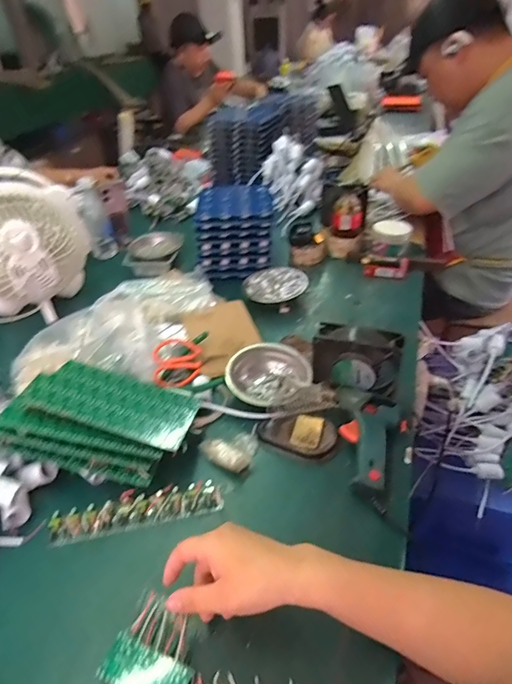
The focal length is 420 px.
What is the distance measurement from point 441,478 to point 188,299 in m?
0.632

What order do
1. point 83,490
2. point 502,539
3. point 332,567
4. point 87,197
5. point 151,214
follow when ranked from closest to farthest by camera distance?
point 332,567
point 83,490
point 502,539
point 87,197
point 151,214

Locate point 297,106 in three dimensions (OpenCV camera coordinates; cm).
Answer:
(14.4, -81.8, 147.2)

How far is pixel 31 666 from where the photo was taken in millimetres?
404

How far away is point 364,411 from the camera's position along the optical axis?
1.908 ft

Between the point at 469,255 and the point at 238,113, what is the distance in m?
0.855

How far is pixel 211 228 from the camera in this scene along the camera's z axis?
912mm

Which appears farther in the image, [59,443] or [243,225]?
[243,225]

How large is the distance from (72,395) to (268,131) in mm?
1161

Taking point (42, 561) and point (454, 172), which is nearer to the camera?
point (42, 561)

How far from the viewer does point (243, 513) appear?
540 millimetres

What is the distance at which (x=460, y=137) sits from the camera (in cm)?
106.6

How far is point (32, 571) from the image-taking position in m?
0.467

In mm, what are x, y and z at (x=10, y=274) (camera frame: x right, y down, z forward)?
(-455, -125, 783)

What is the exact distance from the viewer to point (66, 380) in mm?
581

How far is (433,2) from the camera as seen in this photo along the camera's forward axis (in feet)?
4.129

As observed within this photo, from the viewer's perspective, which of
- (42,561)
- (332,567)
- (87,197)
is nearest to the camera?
(332,567)

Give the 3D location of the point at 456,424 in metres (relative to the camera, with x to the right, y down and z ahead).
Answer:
(0.418, 0.173, 0.884)

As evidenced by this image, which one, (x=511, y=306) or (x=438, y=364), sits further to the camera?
(x=511, y=306)

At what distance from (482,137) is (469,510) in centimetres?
86.0

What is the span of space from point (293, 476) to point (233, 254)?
0.546m

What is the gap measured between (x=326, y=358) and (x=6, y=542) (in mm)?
456

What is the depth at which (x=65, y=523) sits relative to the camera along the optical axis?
50.4 cm
